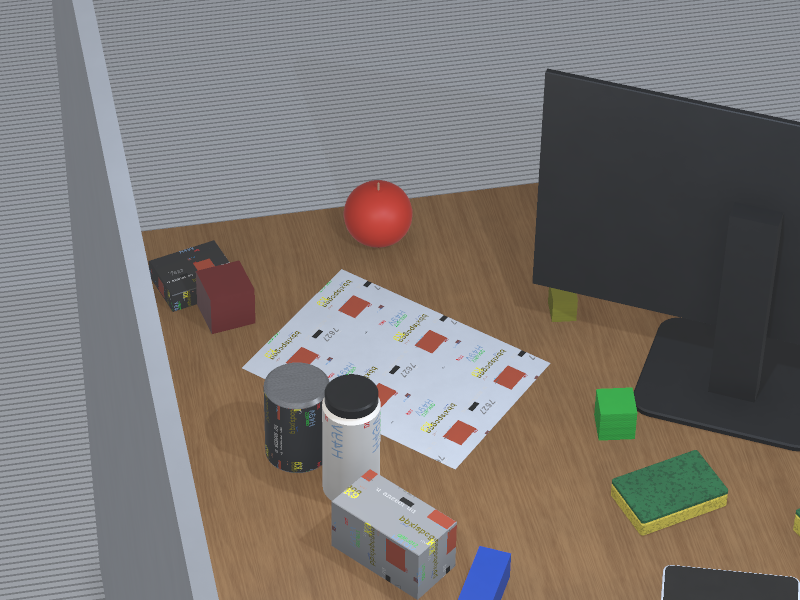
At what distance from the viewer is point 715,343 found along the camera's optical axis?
325.9 cm

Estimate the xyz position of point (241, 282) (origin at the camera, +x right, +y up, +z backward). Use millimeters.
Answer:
(-188, 21, -3373)

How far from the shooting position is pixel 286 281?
3.457 metres

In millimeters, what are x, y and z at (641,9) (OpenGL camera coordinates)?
(415, 499, -4889)

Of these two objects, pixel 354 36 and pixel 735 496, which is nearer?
pixel 735 496

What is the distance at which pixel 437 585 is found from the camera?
10.160ft

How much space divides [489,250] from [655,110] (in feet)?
1.511

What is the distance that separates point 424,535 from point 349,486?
0.108m

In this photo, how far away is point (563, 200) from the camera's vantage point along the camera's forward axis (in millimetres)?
3227

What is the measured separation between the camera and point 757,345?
3.240m

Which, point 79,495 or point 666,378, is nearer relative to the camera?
point 666,378

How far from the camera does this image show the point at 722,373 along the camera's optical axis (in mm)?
3286

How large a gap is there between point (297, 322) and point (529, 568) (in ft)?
1.549

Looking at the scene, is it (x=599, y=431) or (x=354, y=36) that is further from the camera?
(x=354, y=36)

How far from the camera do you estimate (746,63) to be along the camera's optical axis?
478.2cm

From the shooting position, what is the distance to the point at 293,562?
10.232ft

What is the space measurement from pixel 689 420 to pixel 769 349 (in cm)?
15.8
